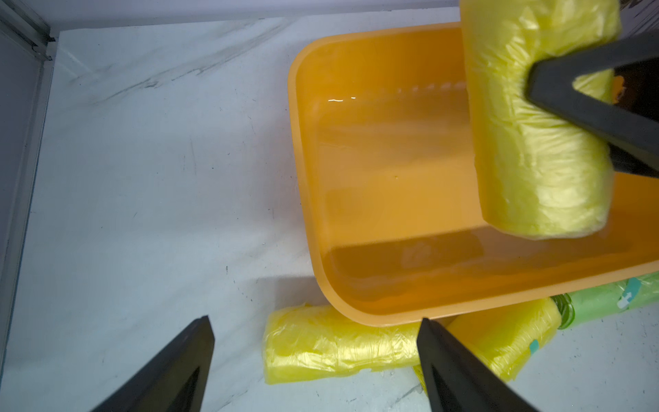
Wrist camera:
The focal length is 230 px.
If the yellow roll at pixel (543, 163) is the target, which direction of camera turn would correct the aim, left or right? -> right
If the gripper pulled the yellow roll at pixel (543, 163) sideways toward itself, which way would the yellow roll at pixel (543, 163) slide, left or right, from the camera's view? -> left
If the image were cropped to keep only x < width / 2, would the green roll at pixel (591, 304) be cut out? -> yes
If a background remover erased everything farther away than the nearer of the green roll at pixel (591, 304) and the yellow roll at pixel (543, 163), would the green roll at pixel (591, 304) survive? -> no
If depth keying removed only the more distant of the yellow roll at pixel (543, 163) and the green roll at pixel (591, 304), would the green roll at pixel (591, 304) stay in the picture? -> no
